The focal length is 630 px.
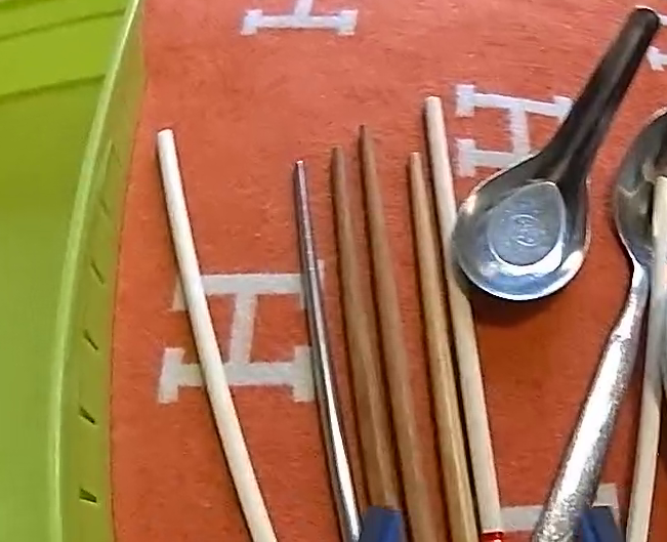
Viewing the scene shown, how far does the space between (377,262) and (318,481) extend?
0.067 meters

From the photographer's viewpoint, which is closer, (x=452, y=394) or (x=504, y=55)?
(x=452, y=394)

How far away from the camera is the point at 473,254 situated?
18.5cm

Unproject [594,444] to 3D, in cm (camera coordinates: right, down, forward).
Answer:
(7.4, 4.9, 16.5)

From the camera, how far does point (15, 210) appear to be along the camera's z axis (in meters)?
0.205

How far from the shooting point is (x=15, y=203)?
206 mm

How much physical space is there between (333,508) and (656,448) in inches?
3.71

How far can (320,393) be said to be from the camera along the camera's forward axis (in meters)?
0.173

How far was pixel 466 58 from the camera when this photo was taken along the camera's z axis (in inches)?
9.45

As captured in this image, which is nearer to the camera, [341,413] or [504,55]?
[341,413]

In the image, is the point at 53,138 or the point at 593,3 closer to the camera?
the point at 53,138

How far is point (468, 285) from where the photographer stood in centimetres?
19.0

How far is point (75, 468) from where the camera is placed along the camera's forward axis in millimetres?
135

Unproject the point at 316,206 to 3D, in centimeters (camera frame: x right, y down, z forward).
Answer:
(-0.6, -2.1, 20.6)

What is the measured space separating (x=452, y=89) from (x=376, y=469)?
14.4 centimetres

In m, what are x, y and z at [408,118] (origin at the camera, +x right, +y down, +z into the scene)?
(0.025, -0.056, 0.224)

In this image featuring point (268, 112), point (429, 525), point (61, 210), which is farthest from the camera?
point (268, 112)

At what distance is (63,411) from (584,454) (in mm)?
139

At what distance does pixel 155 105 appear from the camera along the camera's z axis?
0.748 feet

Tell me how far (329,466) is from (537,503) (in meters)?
0.059

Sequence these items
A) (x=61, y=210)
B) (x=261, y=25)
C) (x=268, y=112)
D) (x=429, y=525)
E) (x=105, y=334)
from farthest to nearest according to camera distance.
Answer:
(x=261, y=25) > (x=268, y=112) > (x=61, y=210) > (x=105, y=334) > (x=429, y=525)

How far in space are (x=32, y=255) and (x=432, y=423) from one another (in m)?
0.141

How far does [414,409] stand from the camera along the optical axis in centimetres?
17.3
